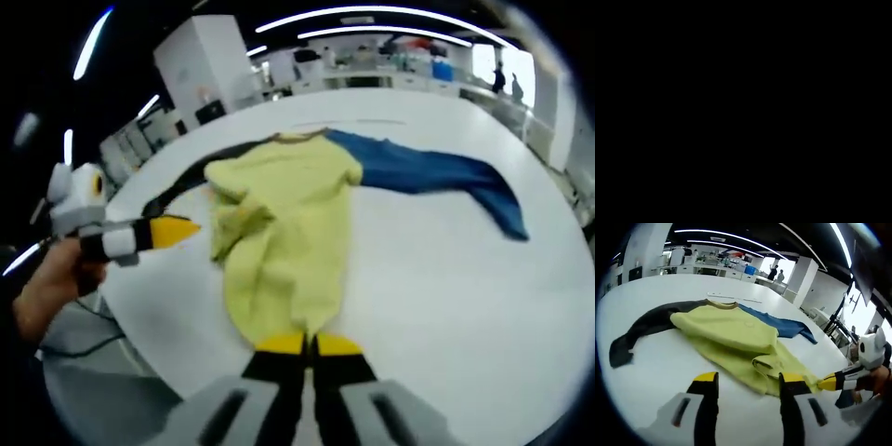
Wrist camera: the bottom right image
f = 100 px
Is the gap between the camera and the thin pale strip located at column 734, row 297 smaller than 10 in? Reply YES or NO. -> NO
How far does the camera sit from the blue sleeve located at column 780, row 325 (inches)? Roughly is fine. -> approx. 15 in
From where the camera stands, is the point at column 718, row 289 or the garment located at column 729, row 327 closer? -> the garment located at column 729, row 327
